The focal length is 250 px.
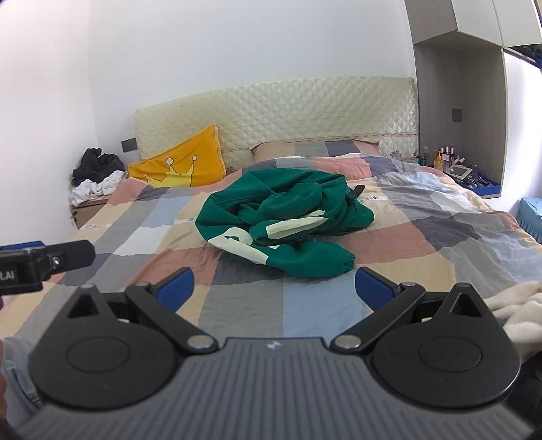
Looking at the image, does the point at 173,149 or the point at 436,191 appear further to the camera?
the point at 173,149

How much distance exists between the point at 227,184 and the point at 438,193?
0.898m

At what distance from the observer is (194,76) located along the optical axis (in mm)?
1367

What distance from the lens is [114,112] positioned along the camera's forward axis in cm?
147.9

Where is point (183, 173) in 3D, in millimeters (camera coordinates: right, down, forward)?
(-502, -200, 1279)

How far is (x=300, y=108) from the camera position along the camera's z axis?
133.5 centimetres

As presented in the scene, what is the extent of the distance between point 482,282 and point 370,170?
74.8 centimetres

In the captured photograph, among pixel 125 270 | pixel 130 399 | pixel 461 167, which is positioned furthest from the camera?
pixel 461 167

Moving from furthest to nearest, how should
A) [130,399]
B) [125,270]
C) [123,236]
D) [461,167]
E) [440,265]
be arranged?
[461,167] > [123,236] > [125,270] > [440,265] > [130,399]

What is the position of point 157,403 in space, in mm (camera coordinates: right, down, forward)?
(-23, 38, 34)

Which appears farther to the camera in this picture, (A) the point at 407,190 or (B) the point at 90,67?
(B) the point at 90,67

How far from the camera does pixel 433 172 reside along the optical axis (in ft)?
3.374

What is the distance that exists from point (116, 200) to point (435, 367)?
54.74 inches

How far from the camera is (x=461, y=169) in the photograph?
1203 mm

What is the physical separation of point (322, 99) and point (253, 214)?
95.6cm

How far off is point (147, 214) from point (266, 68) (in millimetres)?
1050

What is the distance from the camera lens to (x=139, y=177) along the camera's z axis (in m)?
1.334

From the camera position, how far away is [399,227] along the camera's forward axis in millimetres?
685

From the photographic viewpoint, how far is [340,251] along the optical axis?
21.25 inches

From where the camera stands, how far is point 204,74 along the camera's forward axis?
4.462ft

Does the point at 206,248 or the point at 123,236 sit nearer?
the point at 206,248

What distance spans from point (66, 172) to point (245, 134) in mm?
1262

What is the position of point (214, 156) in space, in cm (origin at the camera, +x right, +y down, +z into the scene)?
(-34.0, -29.5, 132.3)
